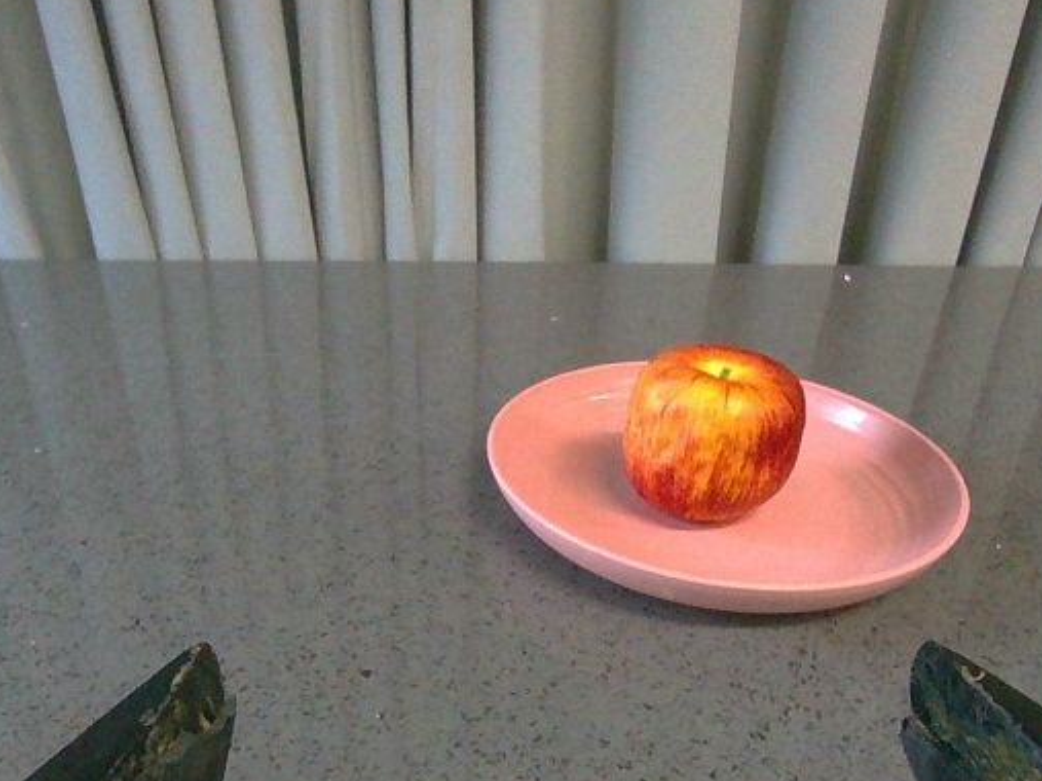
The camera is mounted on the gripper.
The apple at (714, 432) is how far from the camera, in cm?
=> 30.3 cm
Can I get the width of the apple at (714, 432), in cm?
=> 6.6 cm
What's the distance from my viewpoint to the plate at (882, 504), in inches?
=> 13.7 in
